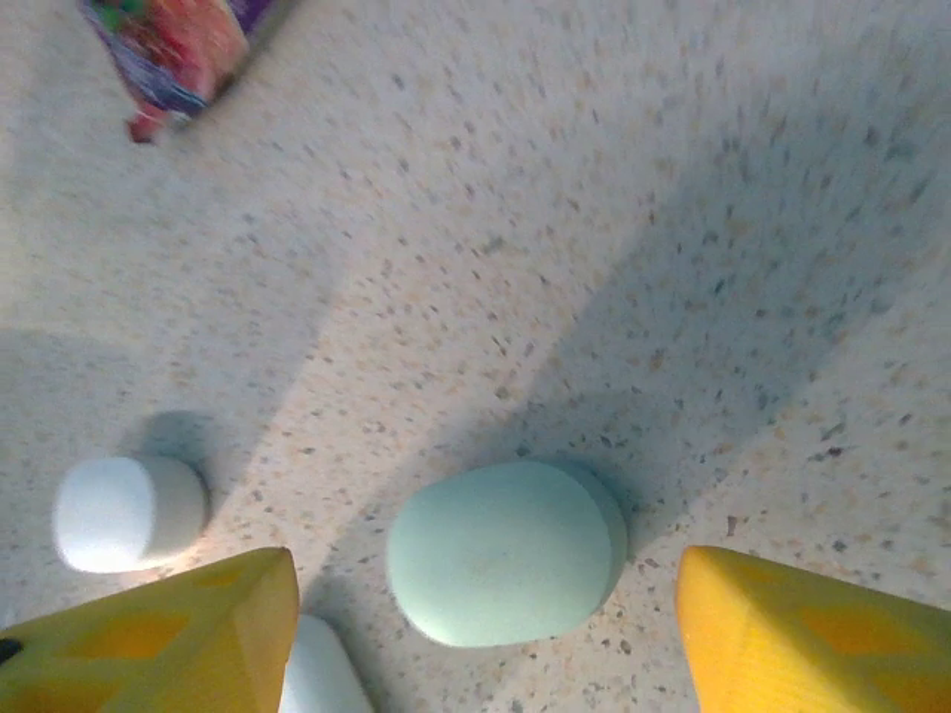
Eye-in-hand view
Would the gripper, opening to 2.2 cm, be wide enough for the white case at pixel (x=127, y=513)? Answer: No
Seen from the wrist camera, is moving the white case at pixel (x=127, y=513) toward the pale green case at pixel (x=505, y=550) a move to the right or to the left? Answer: Right
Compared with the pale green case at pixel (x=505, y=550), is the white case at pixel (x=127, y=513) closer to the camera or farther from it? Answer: Farther
